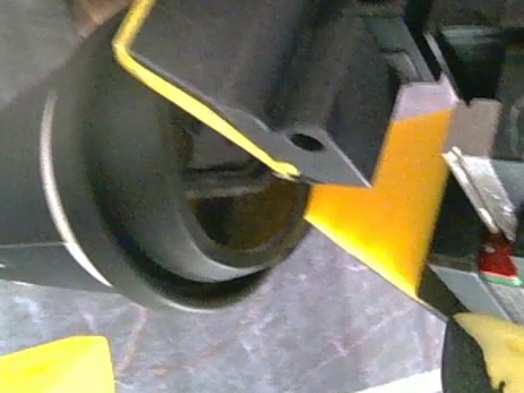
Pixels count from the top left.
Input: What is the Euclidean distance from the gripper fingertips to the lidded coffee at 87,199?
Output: 60 mm, roughly.
